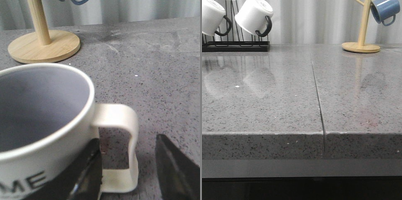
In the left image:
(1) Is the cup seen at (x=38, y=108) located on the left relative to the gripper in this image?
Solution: Yes.
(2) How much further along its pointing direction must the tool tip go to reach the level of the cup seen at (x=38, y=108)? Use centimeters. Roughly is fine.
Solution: 4 centimeters.
